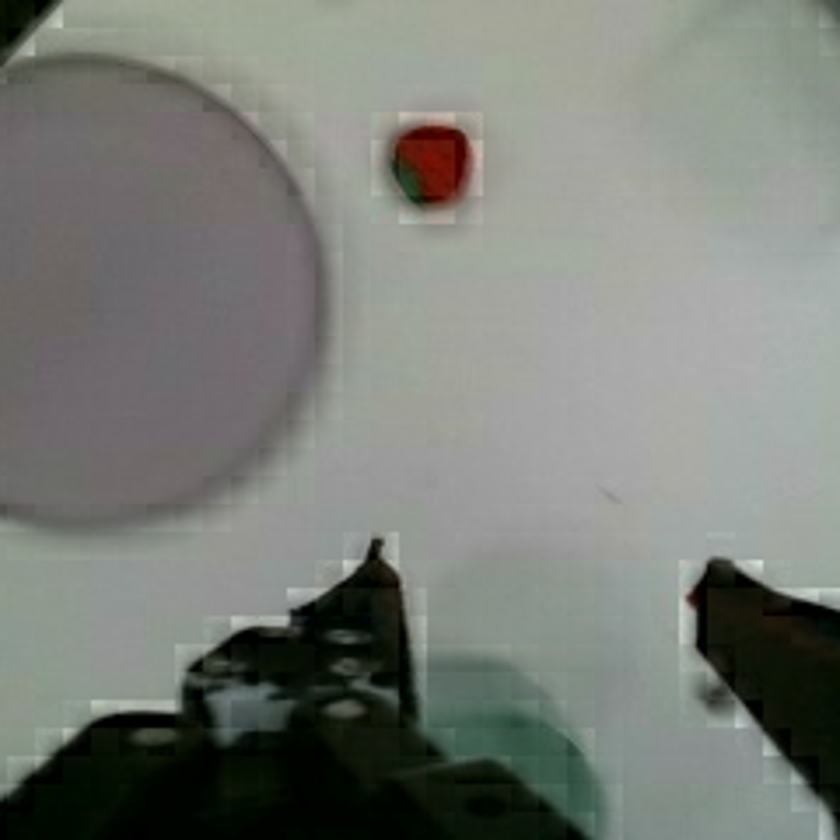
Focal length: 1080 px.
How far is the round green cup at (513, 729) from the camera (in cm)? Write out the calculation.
True size: about 10.1 cm
Endpoints: (428, 676), (598, 781)
Apparent size = sqrt((598 - 428)^2 + (781 - 676)^2) = 200 px
Distance = focal length * true size / apparent size = 1080 * 10.1 / 200 = 54.5 cm
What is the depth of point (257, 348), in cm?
54.4
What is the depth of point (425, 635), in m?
0.550
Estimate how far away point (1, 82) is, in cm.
53.8
